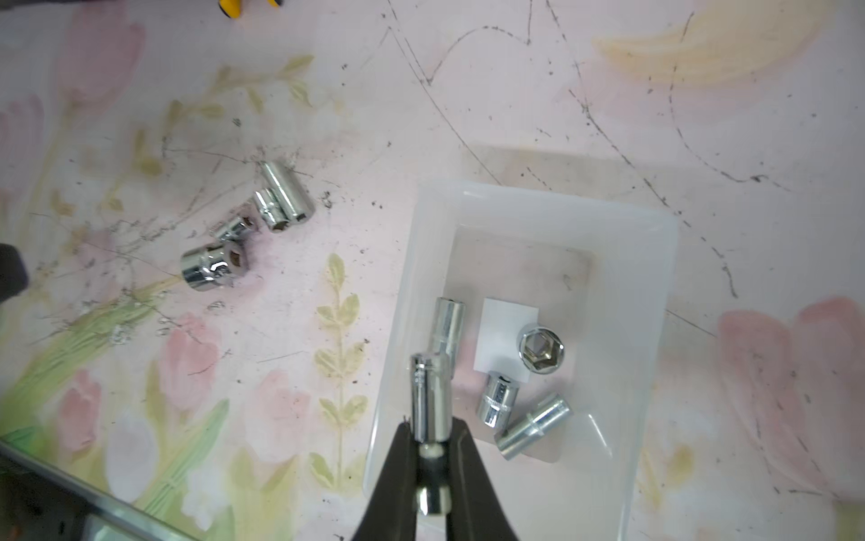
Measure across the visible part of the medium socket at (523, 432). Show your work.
Physical span ≈ 4.8 cm
Edge pixels: (500, 451), (565, 401)
Span in the image = √((565 − 500)² + (451 − 401)²) = 82 px
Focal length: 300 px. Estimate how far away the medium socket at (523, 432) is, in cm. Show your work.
Depth = focal length × physical span ÷ span in the image = 300 × 4.8 ÷ 82 = 17.6 cm
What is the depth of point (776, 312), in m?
0.171
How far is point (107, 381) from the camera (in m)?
0.273
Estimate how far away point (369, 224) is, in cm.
22.8
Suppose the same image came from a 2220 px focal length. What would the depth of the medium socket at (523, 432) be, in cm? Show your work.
Depth = focal length × physical span ÷ span in the image = 2220 × 4.8 ÷ 82 = 130.0 cm
